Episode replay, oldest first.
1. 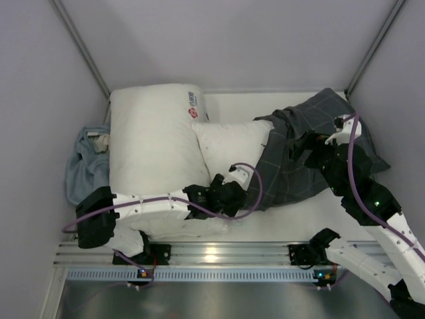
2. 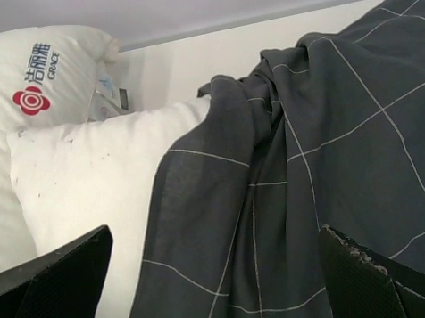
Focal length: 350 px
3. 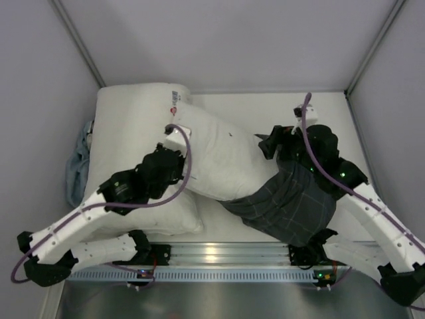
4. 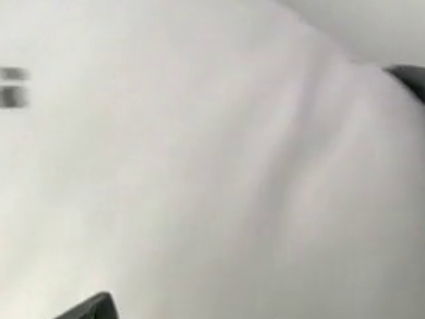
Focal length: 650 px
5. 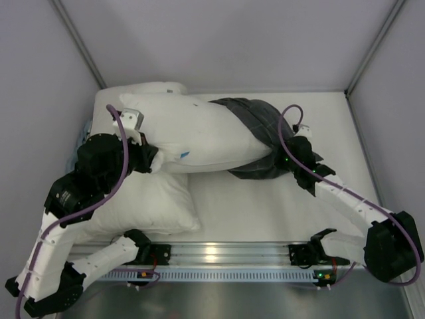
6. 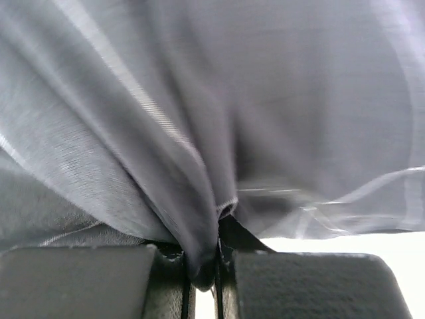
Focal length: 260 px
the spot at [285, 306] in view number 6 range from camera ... 1.2 inches
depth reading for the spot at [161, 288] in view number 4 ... 8.1 inches
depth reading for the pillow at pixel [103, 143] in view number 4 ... 8.8 inches
